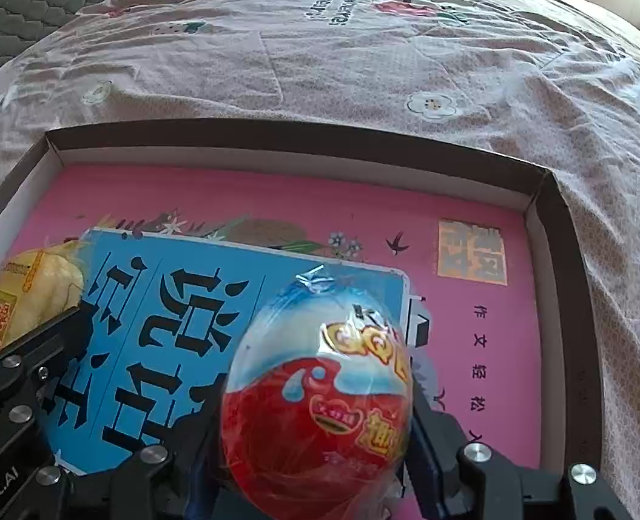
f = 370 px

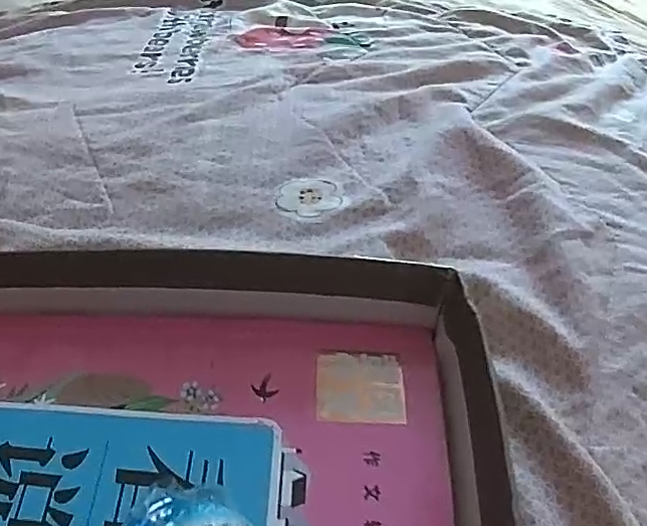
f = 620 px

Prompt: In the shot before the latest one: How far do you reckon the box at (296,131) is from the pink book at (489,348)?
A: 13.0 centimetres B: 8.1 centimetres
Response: A

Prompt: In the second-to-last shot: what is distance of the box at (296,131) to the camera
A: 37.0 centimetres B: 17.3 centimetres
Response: B

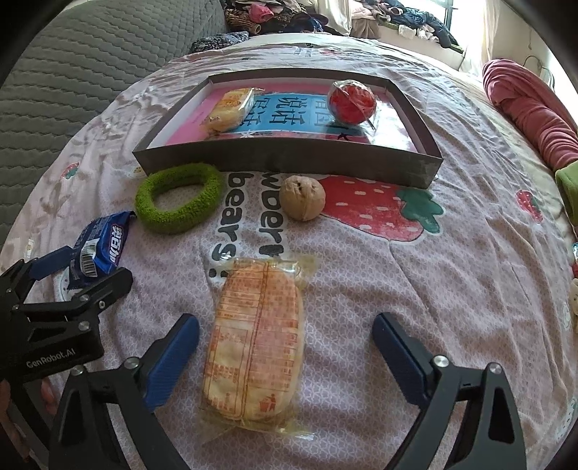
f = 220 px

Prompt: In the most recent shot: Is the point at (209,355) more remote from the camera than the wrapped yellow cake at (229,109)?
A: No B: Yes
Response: A

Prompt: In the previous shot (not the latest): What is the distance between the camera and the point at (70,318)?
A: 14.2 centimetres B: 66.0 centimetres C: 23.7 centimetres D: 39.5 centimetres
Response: C

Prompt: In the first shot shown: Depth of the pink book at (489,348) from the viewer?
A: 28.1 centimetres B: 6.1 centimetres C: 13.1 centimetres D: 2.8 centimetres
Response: C

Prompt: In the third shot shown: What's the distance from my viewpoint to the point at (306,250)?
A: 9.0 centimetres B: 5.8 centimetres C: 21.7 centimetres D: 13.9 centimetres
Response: D

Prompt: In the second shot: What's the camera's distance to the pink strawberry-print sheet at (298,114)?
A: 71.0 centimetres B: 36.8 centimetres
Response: B

